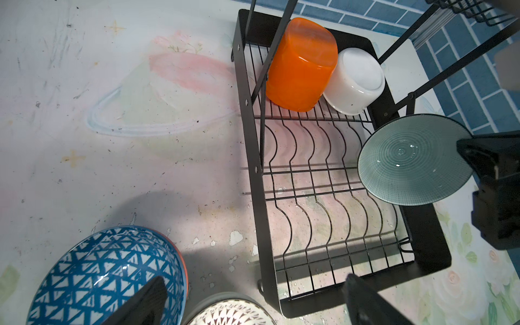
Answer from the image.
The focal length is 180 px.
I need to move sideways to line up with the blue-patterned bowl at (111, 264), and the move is 15 cm left.
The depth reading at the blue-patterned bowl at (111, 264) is 19 cm.
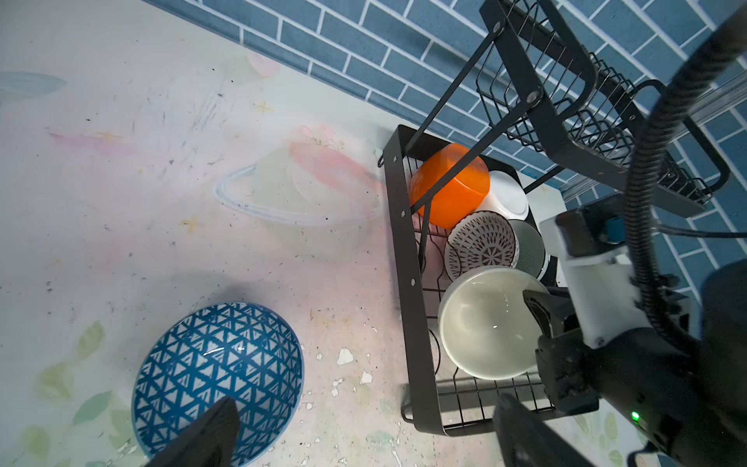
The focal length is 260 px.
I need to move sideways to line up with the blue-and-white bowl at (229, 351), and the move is 13 cm left.
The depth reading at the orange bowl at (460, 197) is 38 cm.
